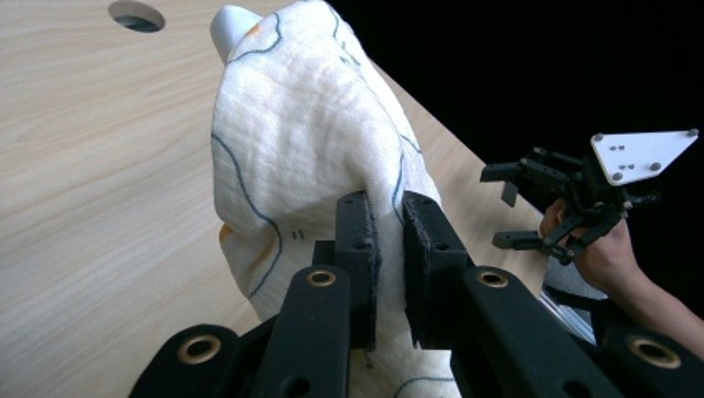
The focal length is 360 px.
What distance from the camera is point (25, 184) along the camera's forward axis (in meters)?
0.234

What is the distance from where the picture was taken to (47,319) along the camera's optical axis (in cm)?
20.2

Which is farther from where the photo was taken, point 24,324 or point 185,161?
point 185,161

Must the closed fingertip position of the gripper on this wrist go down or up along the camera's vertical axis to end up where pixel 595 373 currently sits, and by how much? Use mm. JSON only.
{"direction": "down", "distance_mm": 17}

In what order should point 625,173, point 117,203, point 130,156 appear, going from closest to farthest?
point 117,203
point 130,156
point 625,173

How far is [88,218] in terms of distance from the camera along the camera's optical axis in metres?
0.240

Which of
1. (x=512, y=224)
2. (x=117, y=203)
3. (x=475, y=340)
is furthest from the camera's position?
(x=512, y=224)

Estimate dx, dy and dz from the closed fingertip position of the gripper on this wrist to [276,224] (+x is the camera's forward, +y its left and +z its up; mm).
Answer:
(12, 36, -2)

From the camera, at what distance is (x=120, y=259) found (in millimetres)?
235

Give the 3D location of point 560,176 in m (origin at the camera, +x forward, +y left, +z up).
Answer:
(0.372, -0.219, 0.023)

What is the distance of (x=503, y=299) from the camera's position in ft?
0.212

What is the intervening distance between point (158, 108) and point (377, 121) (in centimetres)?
28.3

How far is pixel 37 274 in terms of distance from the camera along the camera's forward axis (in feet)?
0.692

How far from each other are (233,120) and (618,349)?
0.350ft

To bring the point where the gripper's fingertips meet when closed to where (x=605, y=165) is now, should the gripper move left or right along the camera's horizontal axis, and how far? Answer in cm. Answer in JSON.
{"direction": "right", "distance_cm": 21.8}

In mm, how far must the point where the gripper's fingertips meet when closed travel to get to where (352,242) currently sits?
34

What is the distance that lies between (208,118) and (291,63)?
0.813ft

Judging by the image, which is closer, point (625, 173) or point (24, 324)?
point (24, 324)

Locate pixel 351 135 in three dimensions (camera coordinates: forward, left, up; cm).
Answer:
(10.1, 0.0, 1.8)

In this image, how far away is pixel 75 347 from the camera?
0.200m

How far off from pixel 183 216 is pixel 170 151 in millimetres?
62

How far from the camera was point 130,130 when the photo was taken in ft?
0.952

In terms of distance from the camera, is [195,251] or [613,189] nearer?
[195,251]

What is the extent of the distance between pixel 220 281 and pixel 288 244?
15.3 centimetres

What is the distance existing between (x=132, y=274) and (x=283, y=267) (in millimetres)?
158

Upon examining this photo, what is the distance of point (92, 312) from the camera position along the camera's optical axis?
0.697ft

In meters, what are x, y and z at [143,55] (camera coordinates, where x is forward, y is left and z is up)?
(0.339, 0.196, 0.136)
